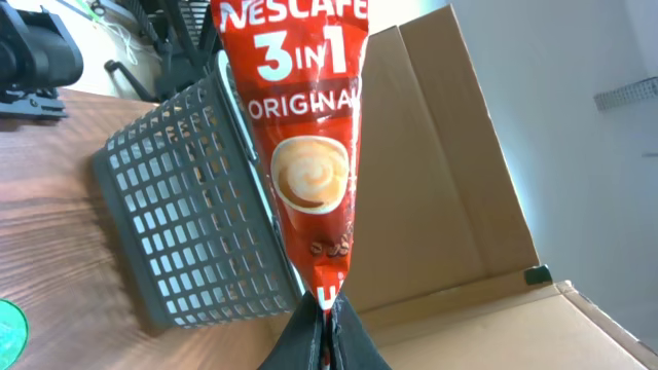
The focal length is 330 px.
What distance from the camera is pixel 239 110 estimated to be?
46.1 centimetres

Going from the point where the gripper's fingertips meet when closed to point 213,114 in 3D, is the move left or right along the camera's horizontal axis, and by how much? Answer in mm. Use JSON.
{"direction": "left", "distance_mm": 158}

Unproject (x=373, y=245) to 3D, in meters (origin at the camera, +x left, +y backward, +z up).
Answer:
(-0.131, -0.913, -0.167)

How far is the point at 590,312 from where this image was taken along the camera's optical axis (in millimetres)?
743

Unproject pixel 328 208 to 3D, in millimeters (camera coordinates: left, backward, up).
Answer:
(-1, -73, -5)

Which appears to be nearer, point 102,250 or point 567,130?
point 102,250

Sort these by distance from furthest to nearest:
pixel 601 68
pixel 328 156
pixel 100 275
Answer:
pixel 601 68 > pixel 100 275 > pixel 328 156

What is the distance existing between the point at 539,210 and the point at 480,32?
151.5 cm

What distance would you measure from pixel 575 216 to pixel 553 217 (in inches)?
6.42

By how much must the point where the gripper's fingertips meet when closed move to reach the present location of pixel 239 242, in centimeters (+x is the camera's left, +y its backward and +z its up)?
(12.6, -39.1, -5.0)

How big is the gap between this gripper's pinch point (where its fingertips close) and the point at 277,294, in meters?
0.418

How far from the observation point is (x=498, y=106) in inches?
105.36

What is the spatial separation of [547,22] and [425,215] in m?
2.575

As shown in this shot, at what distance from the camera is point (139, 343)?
0.511 meters

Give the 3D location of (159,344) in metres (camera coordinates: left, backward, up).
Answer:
(0.275, -0.548, -0.266)

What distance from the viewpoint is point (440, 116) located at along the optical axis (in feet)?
2.890

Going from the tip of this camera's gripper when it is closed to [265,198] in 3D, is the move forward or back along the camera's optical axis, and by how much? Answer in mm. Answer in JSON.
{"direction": "forward", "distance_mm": 375}

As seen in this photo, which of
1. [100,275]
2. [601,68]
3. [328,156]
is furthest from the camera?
[601,68]

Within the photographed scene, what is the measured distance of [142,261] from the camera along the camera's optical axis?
53.5 cm

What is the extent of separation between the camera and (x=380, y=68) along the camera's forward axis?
0.892 m

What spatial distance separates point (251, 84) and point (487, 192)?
920 mm

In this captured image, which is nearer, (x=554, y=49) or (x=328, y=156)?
(x=328, y=156)

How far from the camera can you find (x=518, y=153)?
2.697 m

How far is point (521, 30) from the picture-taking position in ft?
8.466

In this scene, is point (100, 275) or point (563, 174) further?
point (563, 174)

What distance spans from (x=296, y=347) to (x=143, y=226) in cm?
53.8

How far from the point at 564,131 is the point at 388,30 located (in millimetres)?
2468
